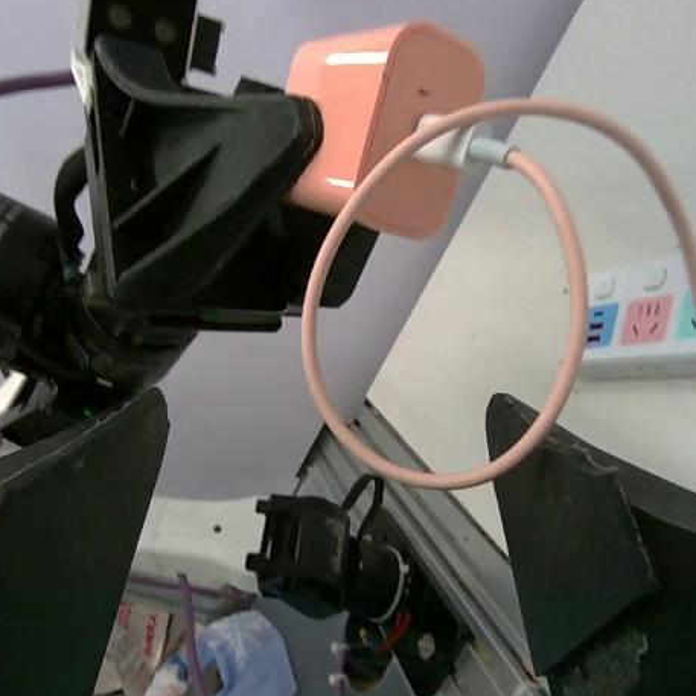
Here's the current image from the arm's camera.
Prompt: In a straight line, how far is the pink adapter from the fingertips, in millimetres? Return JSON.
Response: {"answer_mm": 76}

